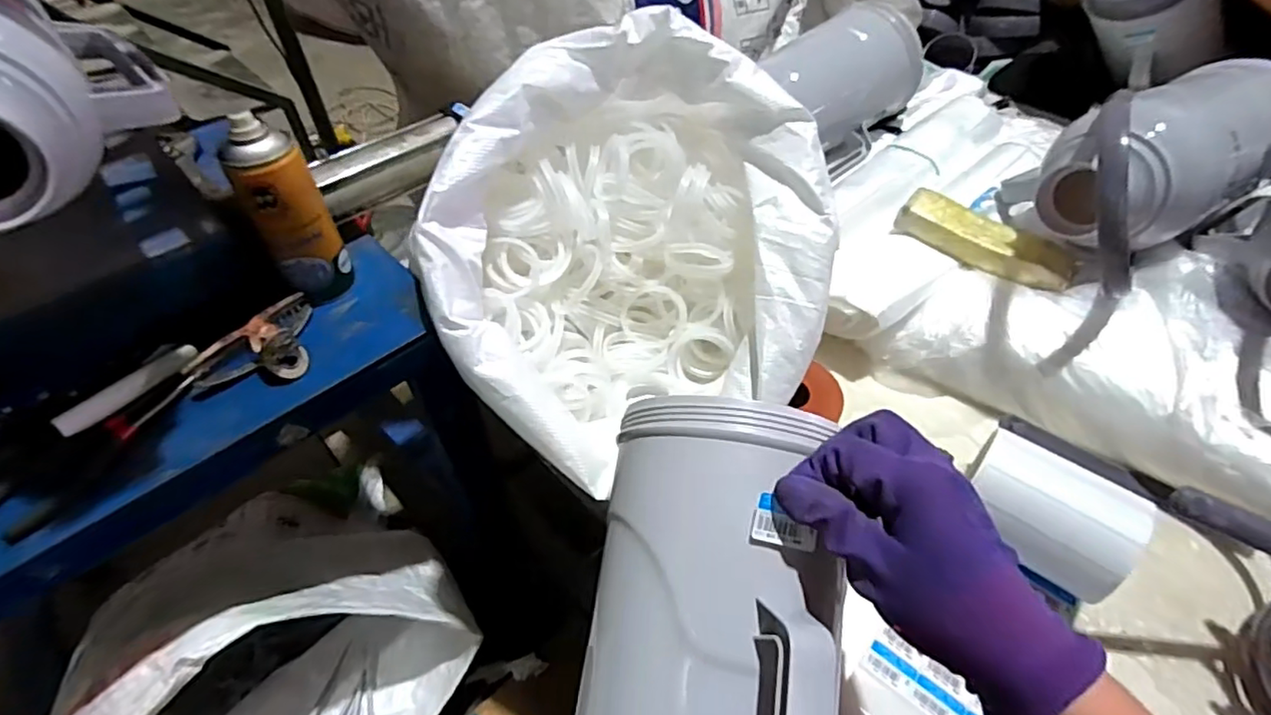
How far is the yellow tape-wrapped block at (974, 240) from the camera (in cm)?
64.4
